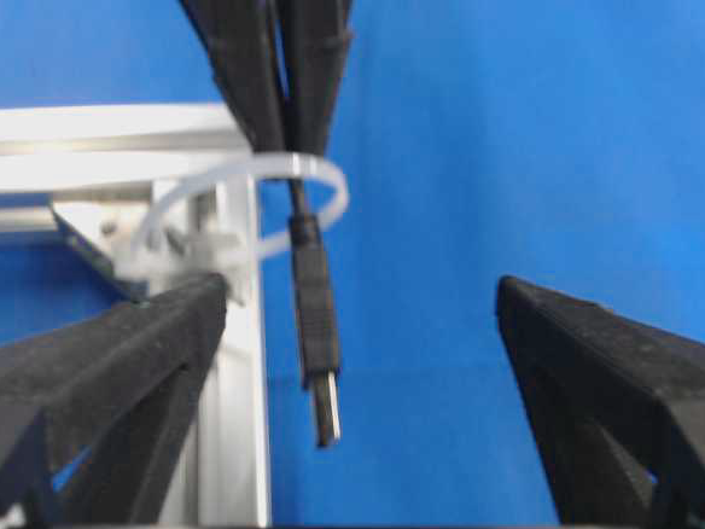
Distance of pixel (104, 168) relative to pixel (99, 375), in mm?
139 mm or so.
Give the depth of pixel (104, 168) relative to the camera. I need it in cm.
Estimated at 21.9 cm.
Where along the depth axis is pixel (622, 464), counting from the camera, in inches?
Roughly 4.5 in.
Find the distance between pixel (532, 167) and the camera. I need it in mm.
Maybe 267 mm.
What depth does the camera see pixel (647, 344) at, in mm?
Somewhere near 102 mm.
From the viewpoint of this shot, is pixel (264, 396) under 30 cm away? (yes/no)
Yes.
